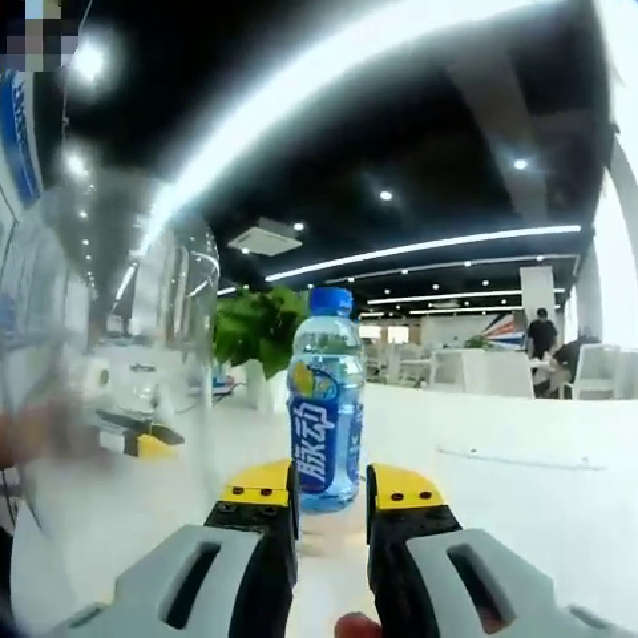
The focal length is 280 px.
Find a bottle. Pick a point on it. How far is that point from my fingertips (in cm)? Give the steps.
Where the fingertips would meet: pixel (358, 441), depth: about 12.8 cm
Bottle: pixel (326, 406), depth: about 22.0 cm
Ahead = object depth - fingertip depth = 22.0 - 12.8 = 9.2 cm
Right of the fingertips: about -1.8 cm
Down from the fingertips: about 0.8 cm
Total distance = sqrt(ahead^2 + right^2 + down^2) = sqrt(9.2^2 + (-1.8)^2 + 0.8^2) = 9.4 cm
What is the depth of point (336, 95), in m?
1.67
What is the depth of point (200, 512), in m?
0.21
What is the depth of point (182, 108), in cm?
159.7
